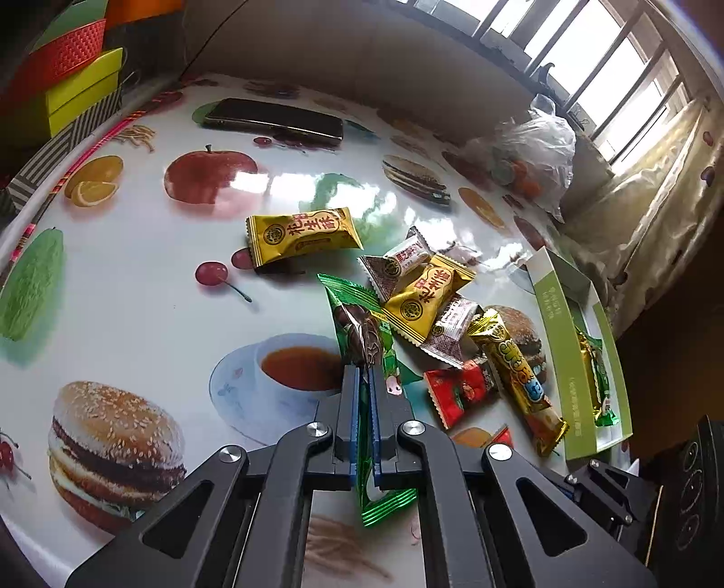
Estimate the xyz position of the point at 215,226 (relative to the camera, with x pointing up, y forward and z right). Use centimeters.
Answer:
(5.3, 16.8, -9.9)

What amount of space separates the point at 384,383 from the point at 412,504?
3.46 inches

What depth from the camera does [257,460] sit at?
67 millimetres

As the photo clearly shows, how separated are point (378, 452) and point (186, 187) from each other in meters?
0.220

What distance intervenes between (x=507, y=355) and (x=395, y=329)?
0.089 meters

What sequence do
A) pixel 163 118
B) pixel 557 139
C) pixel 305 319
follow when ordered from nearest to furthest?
pixel 305 319, pixel 163 118, pixel 557 139

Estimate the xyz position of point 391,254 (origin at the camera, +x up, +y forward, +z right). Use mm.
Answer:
(33, 188, 21)

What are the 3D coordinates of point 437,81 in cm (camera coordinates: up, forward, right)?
(41.3, 38.1, 14.5)

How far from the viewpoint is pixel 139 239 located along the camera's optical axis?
139mm

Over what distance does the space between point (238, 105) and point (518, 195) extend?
0.505 meters

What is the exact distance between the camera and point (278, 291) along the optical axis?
164mm

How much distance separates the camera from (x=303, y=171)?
0.231 metres

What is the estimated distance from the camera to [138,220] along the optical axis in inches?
5.69

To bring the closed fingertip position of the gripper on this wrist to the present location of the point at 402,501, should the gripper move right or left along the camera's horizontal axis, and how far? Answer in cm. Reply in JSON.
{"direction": "right", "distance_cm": 2.1}

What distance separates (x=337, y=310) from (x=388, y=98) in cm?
47.4

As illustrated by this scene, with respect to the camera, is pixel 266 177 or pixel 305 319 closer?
pixel 305 319

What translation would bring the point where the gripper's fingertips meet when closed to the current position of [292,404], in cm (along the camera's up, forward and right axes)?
(-1.7, 0.4, -3.4)

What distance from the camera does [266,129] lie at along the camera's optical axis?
0.822ft

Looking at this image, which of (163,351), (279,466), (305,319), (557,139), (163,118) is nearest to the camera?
(279,466)

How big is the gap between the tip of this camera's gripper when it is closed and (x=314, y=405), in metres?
0.031

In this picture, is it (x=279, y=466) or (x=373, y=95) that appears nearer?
(x=279, y=466)

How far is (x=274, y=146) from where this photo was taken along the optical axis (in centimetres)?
23.8

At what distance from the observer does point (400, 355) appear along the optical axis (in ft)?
0.569

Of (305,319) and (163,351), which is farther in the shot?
(305,319)

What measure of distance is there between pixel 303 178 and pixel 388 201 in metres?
0.084

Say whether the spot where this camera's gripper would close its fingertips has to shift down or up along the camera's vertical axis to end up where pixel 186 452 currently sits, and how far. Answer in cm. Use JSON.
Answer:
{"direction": "down", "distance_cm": 3.7}

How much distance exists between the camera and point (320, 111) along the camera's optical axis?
1.063 feet
